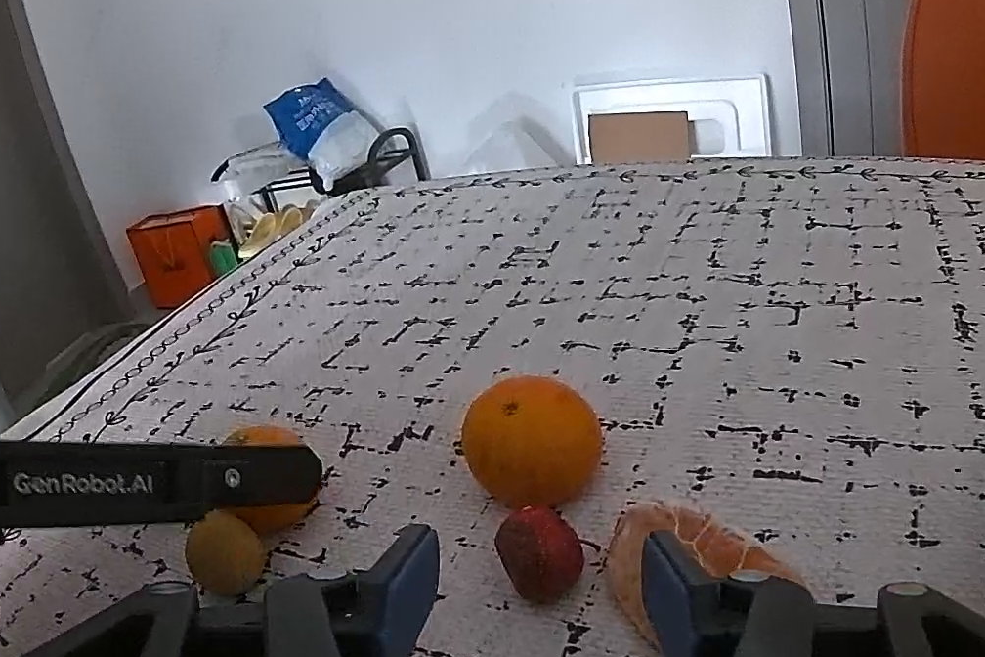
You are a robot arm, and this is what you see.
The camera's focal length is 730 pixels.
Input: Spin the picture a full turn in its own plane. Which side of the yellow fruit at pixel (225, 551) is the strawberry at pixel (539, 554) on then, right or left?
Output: right
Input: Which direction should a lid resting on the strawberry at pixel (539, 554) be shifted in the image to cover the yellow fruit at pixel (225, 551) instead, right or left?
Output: left
